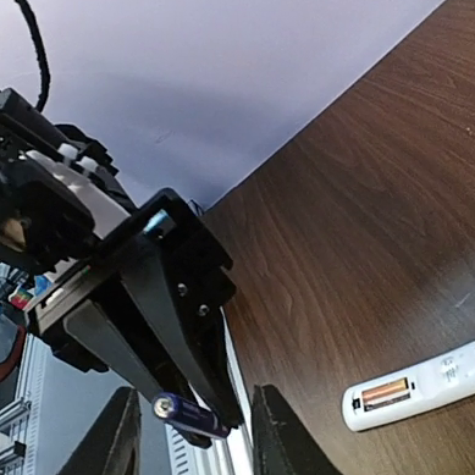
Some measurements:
If a sonar at the camera pinged, whose echo would come back last, the remote control at pixel (412, 391) or the purple battery at pixel (174, 409)? Answer in JSON. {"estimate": "the remote control"}
Which would be the incorrect pick if the instruction was 'take the one on the left in this view', the purple battery at pixel (174, 409) or the remote control at pixel (412, 391)? Answer in JSON. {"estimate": "the remote control"}
After mirroring the image horizontally, which of the two has the smaller x coordinate, the remote control at pixel (412, 391) or the purple battery at pixel (174, 409)? Answer in JSON. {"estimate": "the remote control"}
Would the purple battery at pixel (174, 409) lead if the purple battery at pixel (174, 409) and the remote control at pixel (412, 391) got reeled in toward the camera together? Answer in JSON. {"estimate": "yes"}
